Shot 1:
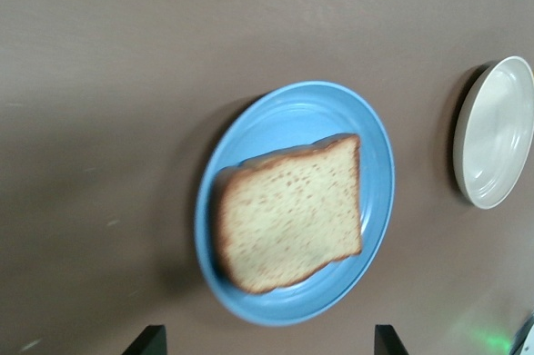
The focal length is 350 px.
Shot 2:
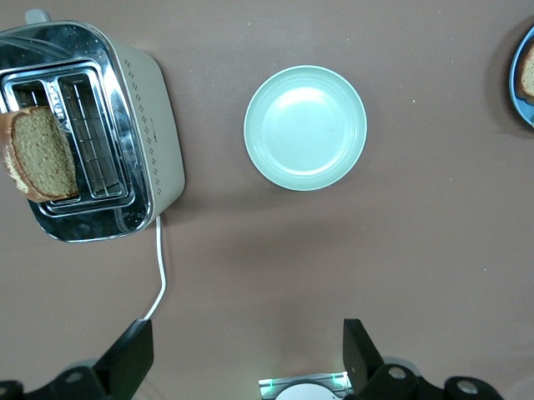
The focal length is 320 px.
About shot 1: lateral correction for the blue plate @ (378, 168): 9 cm right
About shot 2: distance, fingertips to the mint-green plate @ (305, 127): 43 cm
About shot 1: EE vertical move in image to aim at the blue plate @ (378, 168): up
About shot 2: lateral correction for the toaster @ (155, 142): left
